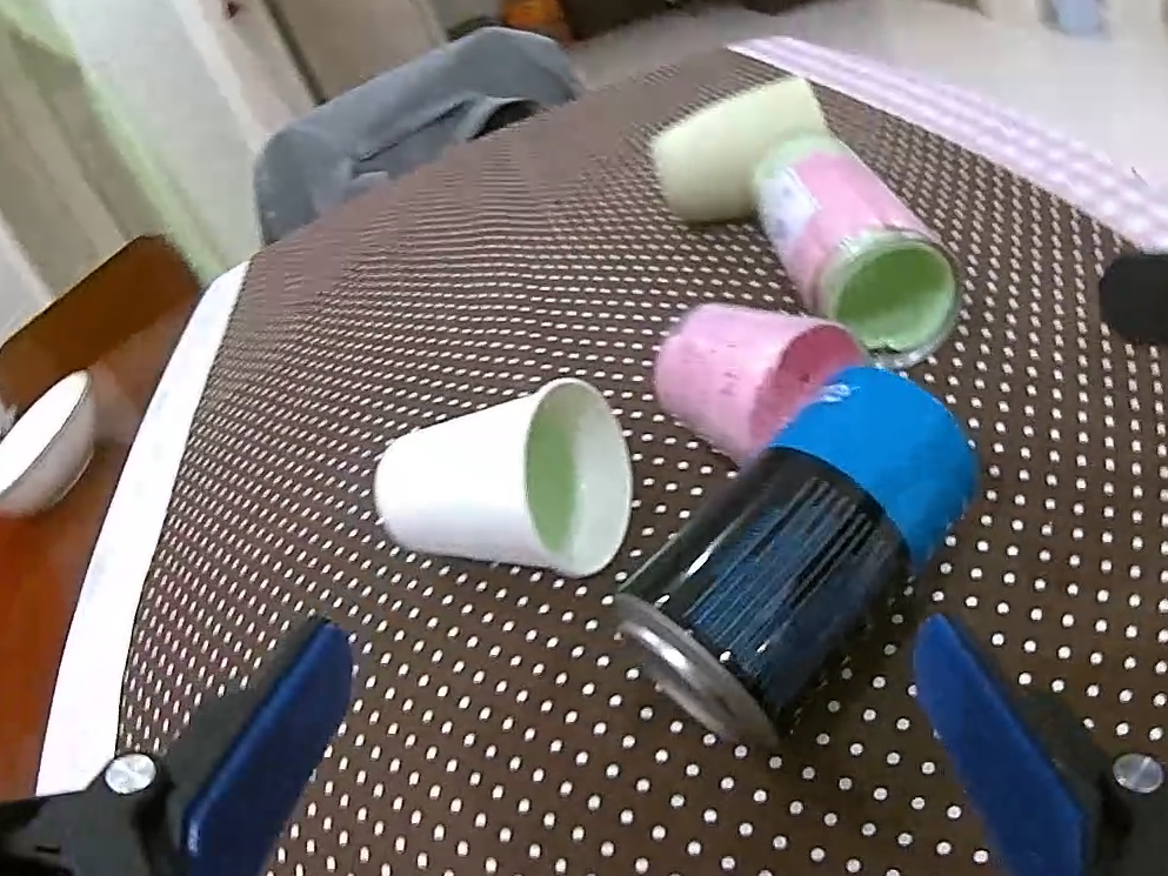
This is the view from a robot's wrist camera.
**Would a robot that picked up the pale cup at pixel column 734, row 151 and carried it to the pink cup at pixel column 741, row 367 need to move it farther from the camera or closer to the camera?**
closer

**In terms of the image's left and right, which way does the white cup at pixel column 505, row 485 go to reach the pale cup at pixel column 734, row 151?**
right

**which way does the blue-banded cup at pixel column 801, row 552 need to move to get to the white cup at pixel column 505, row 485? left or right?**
left

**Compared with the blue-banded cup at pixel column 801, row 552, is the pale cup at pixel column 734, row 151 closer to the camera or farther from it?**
farther

